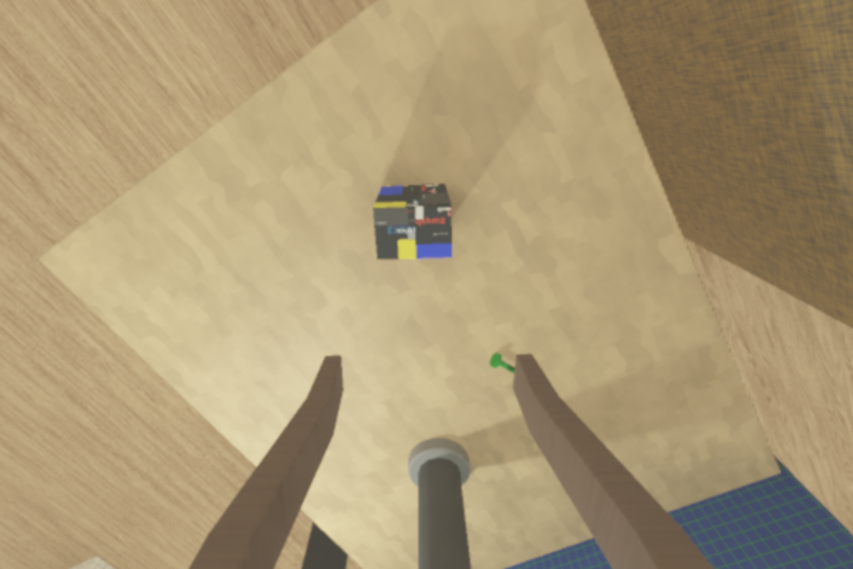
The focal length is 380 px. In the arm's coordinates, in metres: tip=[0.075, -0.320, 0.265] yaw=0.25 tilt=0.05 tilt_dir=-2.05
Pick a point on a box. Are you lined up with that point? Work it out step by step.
Box: pixel (412, 222)
Going straight down, the gripper lands at: (423, 233)
Offset right in the picture ≈ -0.010 m
Offset up in the picture ≈ 0.011 m
Picture right, in the arm's axes = (cos(yaw), sin(yaw)) = (cos(0.25), sin(0.25)) = (0.969, 0.247)
Picture up, in the arm's axes = (-sin(yaw), cos(yaw)) = (-0.247, 0.969)
Move = offset right × picture right + offset up × picture up = -0.010 × (0.969, 0.247) + 0.011 × (-0.247, 0.969) = (-0.012, 0.008) m
New position = tip + move = (0.075, -0.320) + (-0.012, 0.008) = (0.063, -0.312) m
Length of the move = √((-0.012)² + 0.008²) = 0.014 m
Lined up (within 0.02 m)? 0.014 < 0.02, so yes
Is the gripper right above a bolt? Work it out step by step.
Bolt: pixel (498, 360)
Going straight down, the gripper lands at: (423, 233)
Offset right in the picture ≈ 0.097 m
Offset up in the picture ≈ -0.194 m
Picture right, in the arm's axes = (cos(yaw), sin(yaw)) = (cos(0.25), sin(0.25)) = (0.969, 0.247)
Picture up, in the arm's axes = (-sin(yaw), cos(yaw)) = (-0.247, 0.969)
Move = offset right × picture right + offset up × picture up = 0.097 × (0.969, 0.247) + (-0.194) × (-0.247, 0.969) = (0.142, -0.164) m
New position = tip + move = (0.075, -0.320) + (0.142, -0.164) = (0.217, -0.484) m
Length of the move = √(0.142² + (-0.164)²) = 0.217 m
Lined up (within 0.02 m)? 0.217 ≥ 0.02, so no
